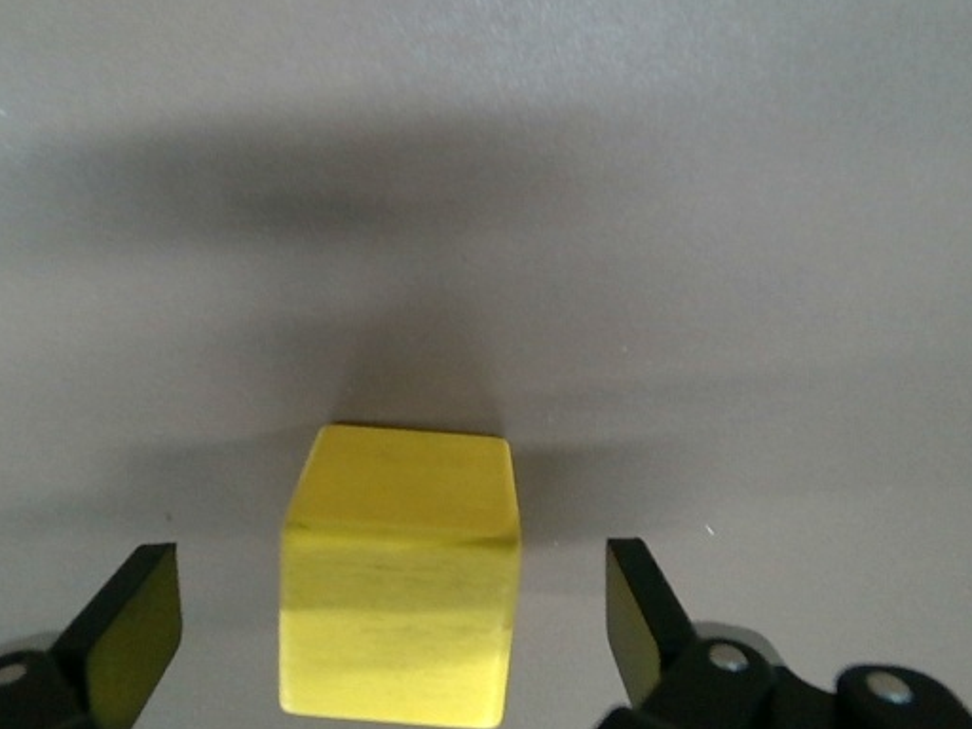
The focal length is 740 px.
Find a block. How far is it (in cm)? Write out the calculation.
Location: (401, 598)
Edge pixels: (279, 565), (519, 584)
Size in pixels = √((519 - 279)² + (584 - 565)²) = 241 px
Physical size ≈ 5.1 cm
Distance from the camera = focal length · physical size / size in pixels = 740 · 5.1 / 241 = 15.7 cm
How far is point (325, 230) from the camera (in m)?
0.182
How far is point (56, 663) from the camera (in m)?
0.108
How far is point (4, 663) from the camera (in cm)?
10.4
